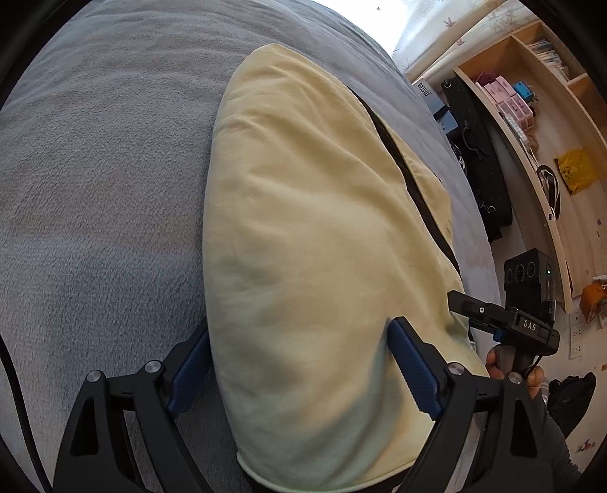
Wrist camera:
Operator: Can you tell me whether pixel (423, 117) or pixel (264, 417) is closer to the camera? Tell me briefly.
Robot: Looks like pixel (264, 417).
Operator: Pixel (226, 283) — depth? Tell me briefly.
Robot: Depth: 8.7 cm.
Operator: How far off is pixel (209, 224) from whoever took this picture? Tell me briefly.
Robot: Depth: 9.3 cm.
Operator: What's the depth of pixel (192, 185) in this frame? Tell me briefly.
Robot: I'd estimate 11.3 cm.
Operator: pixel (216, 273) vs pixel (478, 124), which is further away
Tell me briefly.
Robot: That would be pixel (478, 124).
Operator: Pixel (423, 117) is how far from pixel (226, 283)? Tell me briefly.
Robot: Close to 66.3 cm.
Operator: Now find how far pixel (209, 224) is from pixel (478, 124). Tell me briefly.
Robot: Straight line: 110.4 cm.
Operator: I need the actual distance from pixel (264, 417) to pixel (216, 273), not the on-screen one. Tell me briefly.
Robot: 6.1 cm
